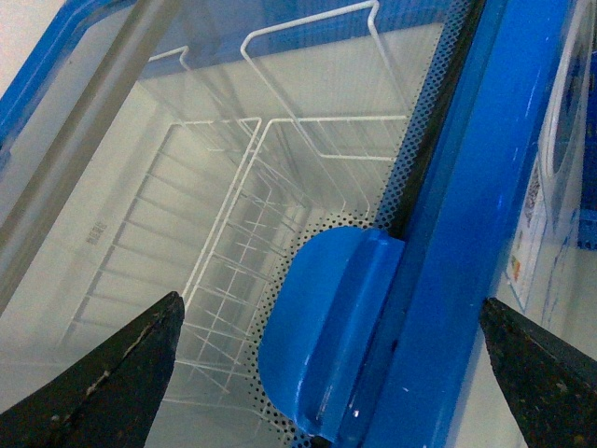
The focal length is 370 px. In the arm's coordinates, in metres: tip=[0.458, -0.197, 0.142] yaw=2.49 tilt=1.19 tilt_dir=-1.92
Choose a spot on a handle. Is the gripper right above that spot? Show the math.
Handle: pixel (326, 327)
Where the gripper would land: (389, 341)
Gap right in the image ~ -0.016 m
Gap up in the image ~ 0.004 m
Image right, in the arm's axes = (cos(yaw), sin(yaw)) = (cos(2.49), sin(2.49)) = (-0.795, 0.606)
Image up, in the arm's axes = (-sin(yaw), cos(yaw)) = (-0.606, -0.795)
Move = gap right * image right + gap up * image up = -0.016 * (-0.795, 0.606) + 0.004 * (-0.606, -0.795) = (0.010, -0.013) m
New position = tip + move = (0.458, -0.197) + (0.010, -0.013) = (0.468, -0.210) m
Distance to move = sqrt(0.010**2 + (-0.013)**2) = 0.016 m
Lined up (within 0.02 m)? 0.016 < 0.02, so yes
